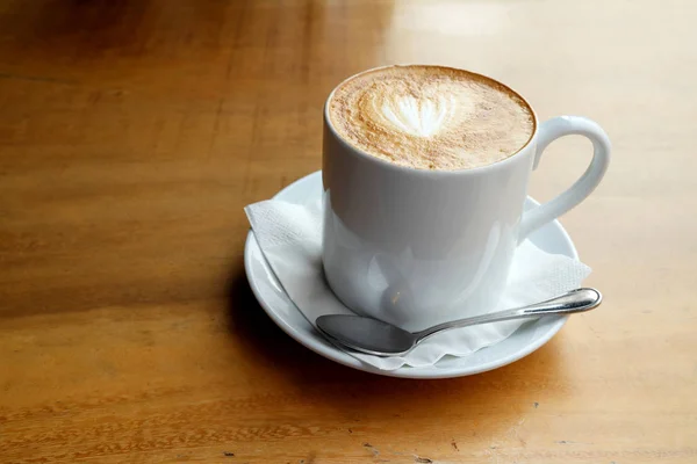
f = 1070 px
Prompt: Looking at the white coffee cup, how wide is it, in mm? Just the number.
Response: 120

Prompt: How big is the cup rim along its longest side, in mm? Just the number.
Response: 81

Prompt: Report the depth value at the white saucer. In mm, please. Just the number.
Response: 424

Prompt: Along whichever side is longest, how long is the white saucer, in mm? Just the number.
Response: 129

